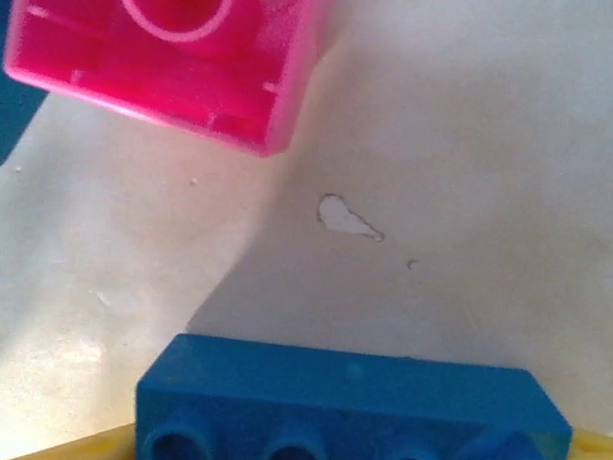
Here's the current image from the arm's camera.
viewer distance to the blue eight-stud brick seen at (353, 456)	6.9 cm.
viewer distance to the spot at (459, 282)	8.4 cm.
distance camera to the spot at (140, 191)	8.5 cm.
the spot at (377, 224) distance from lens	8.3 cm.
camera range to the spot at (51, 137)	8.5 cm.
